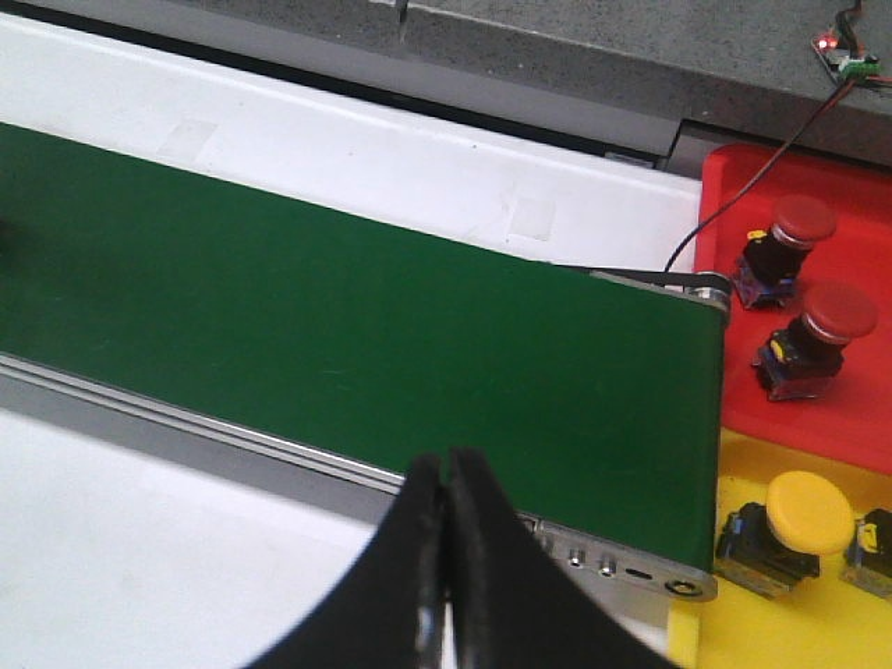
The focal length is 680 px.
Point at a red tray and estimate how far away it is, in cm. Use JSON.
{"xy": [843, 425], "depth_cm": 41.7}
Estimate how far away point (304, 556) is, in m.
0.358
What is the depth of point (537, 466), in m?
0.319
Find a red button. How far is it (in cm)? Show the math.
Location: (803, 216)
Edge pixels: (774, 218), (835, 218)
Span in the image = 835 - 774 = 61 px
Actual span ~ 3.6 cm
Distance = focal length * actual span / span in the image = 680 * 3.6 / 61 = 40.1 cm
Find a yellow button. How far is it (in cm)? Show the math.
Location: (810, 514)
Edge pixels: (767, 512), (852, 512)
Span in the image = 852 - 767 = 85 px
Actual span ~ 3.6 cm
Distance = focal length * actual span / span in the image = 680 * 3.6 / 85 = 28.8 cm
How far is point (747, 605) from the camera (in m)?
0.353
